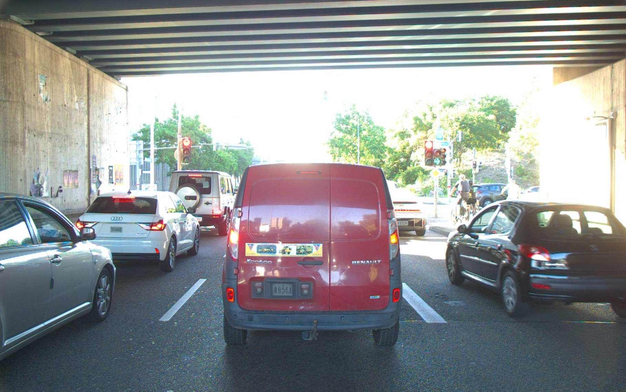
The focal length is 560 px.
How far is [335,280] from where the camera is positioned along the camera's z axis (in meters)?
5.05

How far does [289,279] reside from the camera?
5041 millimetres

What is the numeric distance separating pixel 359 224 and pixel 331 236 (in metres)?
0.28

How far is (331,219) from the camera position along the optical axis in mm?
5074

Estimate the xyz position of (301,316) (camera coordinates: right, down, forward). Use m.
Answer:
(-0.10, 1.04, 5.05)

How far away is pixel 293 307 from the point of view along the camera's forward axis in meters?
4.98

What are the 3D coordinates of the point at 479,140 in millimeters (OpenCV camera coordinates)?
(20915, -6590, 69878)

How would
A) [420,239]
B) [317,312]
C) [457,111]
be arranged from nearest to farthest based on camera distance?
[317,312], [420,239], [457,111]

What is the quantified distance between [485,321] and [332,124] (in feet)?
231

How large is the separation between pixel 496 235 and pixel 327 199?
3.74m

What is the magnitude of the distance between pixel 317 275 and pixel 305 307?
0.99 feet

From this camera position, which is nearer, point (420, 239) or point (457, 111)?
point (420, 239)

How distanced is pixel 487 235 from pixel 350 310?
3.83 metres

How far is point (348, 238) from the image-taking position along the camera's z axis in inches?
199

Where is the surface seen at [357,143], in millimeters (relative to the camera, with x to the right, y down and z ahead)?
(6037, -6716, 75236)

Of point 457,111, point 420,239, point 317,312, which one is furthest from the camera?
point 457,111

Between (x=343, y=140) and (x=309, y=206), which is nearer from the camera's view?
(x=309, y=206)

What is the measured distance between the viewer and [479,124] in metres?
69.4

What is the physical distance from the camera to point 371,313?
502 centimetres

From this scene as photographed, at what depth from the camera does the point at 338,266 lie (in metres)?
5.10

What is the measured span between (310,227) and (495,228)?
4525 mm

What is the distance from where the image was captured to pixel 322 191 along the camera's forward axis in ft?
16.8

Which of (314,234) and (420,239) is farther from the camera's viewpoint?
(420,239)
